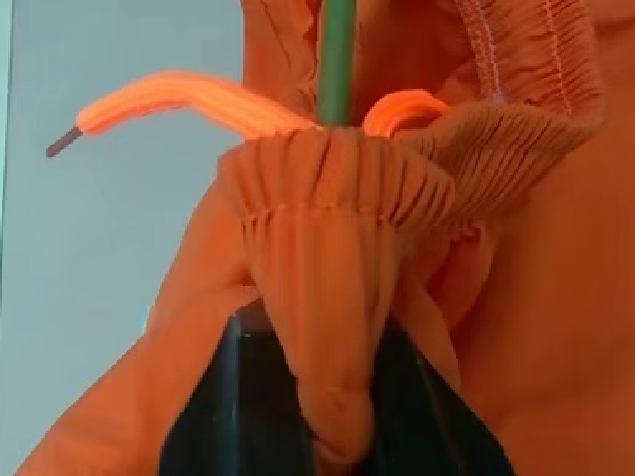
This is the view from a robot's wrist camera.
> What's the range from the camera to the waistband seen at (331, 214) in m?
0.067 metres
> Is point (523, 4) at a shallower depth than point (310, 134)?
no
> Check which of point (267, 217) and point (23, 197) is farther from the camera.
point (23, 197)
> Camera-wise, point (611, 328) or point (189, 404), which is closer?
point (189, 404)
